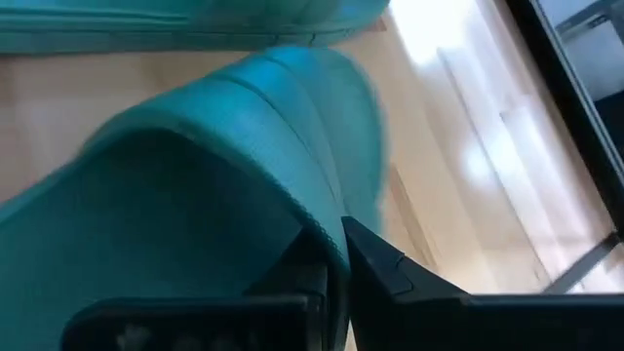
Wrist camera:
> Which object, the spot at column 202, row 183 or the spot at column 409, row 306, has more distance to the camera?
the spot at column 202, row 183
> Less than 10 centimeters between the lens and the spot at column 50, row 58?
no
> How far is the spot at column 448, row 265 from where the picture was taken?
roughly 20.5 centimeters
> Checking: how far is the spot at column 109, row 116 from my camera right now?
roughly 14.1 centimeters
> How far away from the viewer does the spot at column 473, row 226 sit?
roughly 22.5 centimeters
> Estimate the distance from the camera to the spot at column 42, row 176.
roughly 12.4 centimeters
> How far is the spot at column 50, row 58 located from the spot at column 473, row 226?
roughly 26.1 centimeters
